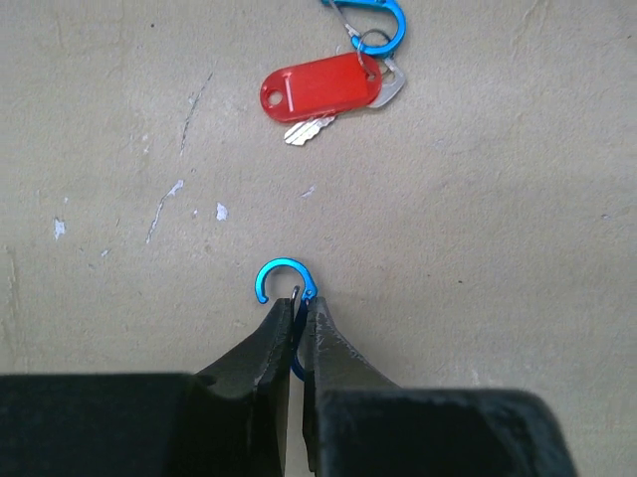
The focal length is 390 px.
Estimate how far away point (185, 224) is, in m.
0.161
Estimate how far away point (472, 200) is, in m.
0.154
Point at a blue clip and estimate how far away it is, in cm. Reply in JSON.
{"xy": [379, 52], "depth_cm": 14.9}
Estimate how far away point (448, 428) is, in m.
0.030
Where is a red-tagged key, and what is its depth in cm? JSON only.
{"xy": [328, 86], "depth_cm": 15.2}
